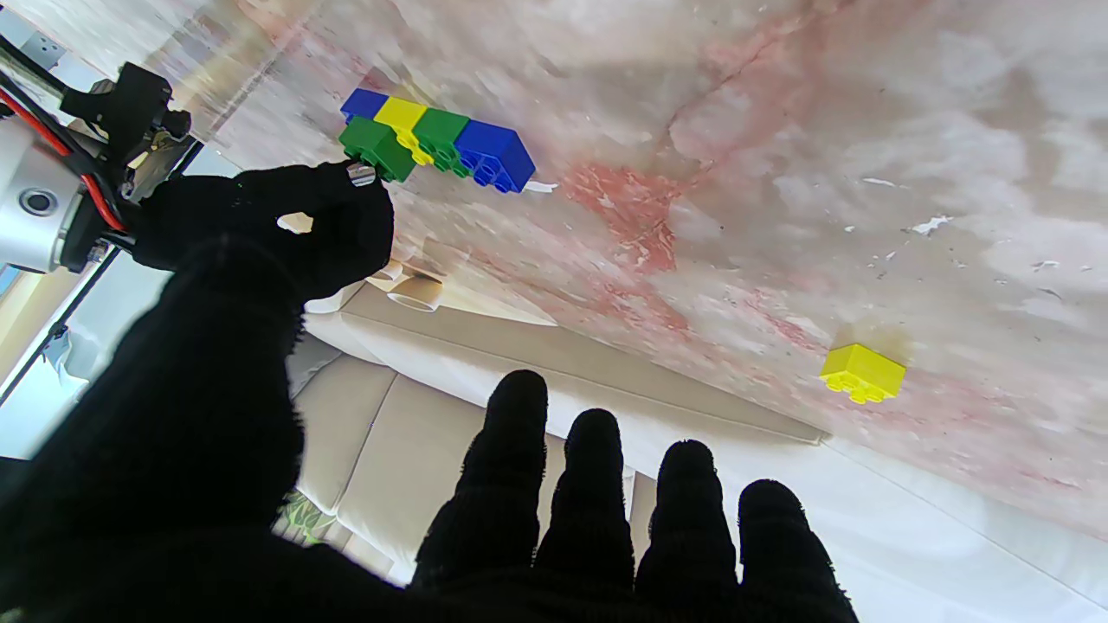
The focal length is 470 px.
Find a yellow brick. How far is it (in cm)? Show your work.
Position in the image: (859, 373)
Opposite edges: (851, 398), (873, 352)
Span in pixels = √((873 - 851)² + (398 - 352)²) = 51 px
Actual span ≈ 3.2 cm
Depth = focal length · actual span / span in pixels = 470 · 3.2 / 51 = 29.5 cm
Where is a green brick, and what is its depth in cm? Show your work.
Position in the image: (367, 137)
Opposite edges: (347, 126), (411, 171)
Span in pixels = √((411 - 347)² + (171 - 126)²) = 78 px
Actual span ≈ 4.6 cm
Depth = focal length · actual span / span in pixels = 470 · 4.6 / 78 = 27.7 cm
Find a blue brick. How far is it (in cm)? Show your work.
Position in the image: (490, 145)
Opposite edges: (455, 144), (534, 170)
Span in pixels = √((534 - 455)² + (170 - 144)²) = 83 px
Actual span ≈ 4.5 cm
Depth = focal length · actual span / span in pixels = 470 · 4.5 / 83 = 25.5 cm
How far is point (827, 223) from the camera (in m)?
0.194
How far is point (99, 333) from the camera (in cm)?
201.6
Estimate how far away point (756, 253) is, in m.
0.239
